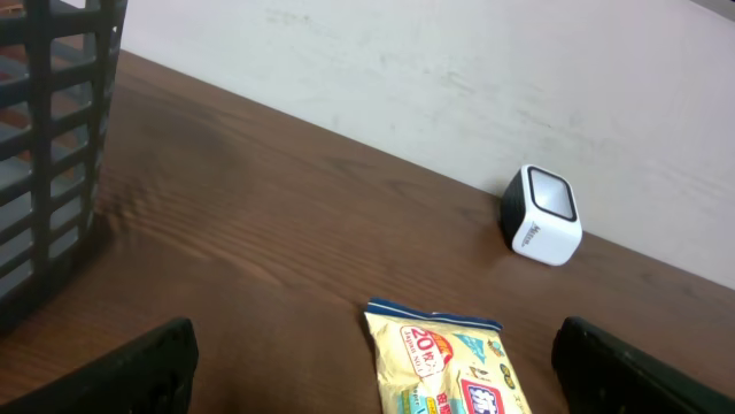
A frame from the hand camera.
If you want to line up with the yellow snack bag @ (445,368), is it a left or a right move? Right
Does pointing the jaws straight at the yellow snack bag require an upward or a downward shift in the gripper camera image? Down
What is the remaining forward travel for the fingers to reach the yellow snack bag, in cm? 11.2 cm
